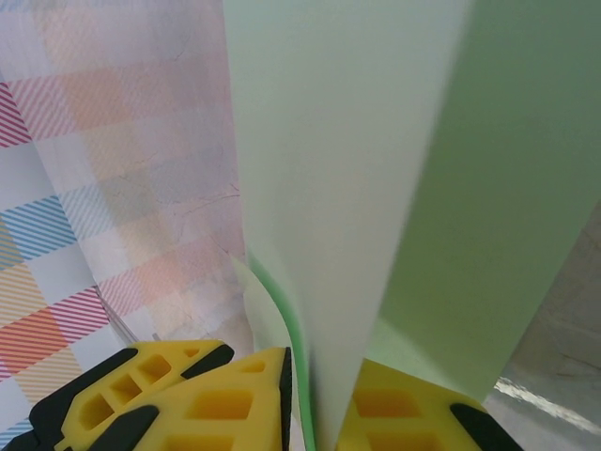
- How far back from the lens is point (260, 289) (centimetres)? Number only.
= 15.1
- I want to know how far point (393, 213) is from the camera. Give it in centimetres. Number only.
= 8.5
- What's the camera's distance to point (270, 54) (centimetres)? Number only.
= 9.5
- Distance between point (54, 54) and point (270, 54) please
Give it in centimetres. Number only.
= 23.6
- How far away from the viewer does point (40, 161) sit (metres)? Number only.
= 0.576
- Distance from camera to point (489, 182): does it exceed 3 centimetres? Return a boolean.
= true
